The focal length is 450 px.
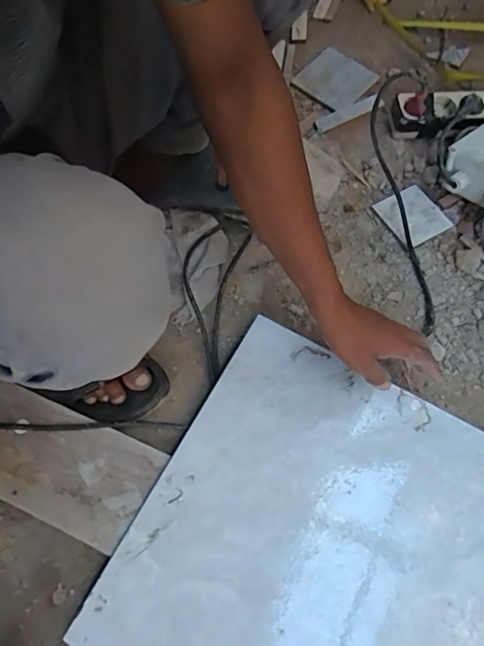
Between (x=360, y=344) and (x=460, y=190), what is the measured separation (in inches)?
14.03

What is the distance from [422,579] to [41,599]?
1.325ft

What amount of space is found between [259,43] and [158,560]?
48.9cm

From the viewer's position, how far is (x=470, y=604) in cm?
46.0

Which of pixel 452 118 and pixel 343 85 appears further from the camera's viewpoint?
pixel 343 85

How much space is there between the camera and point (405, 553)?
479mm

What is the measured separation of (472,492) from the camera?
1.637 feet

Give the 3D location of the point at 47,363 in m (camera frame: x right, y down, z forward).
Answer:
(-0.098, 0.021, 0.229)

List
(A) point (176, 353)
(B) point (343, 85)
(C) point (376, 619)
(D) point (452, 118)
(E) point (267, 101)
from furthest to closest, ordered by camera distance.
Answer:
(B) point (343, 85)
(D) point (452, 118)
(A) point (176, 353)
(C) point (376, 619)
(E) point (267, 101)

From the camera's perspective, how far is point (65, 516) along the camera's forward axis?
492 millimetres

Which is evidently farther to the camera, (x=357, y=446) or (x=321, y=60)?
(x=321, y=60)

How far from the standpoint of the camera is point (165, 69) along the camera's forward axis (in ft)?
1.351

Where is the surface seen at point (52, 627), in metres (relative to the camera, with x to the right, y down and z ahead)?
(-0.199, 0.318, 0.474)

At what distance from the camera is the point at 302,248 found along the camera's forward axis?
0.430 metres

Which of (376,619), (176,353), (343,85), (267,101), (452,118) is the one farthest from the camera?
(343,85)

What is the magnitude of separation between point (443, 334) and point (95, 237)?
521 mm

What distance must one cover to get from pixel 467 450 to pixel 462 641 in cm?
18.7

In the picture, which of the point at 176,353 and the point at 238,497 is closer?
the point at 238,497

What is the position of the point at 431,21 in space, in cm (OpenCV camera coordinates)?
(36.4, -57.8, 87.1)

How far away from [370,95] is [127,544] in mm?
774

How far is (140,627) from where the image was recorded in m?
0.448

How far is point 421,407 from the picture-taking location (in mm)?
537

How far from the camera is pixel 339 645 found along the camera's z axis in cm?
44.5
